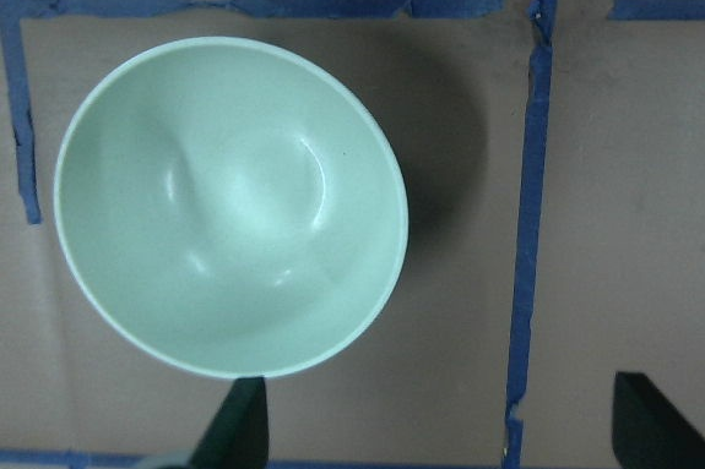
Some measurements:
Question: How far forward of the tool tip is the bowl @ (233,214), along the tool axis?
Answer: 10.8 cm

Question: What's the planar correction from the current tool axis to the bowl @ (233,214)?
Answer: left: 8.8 cm, up: 3.4 cm

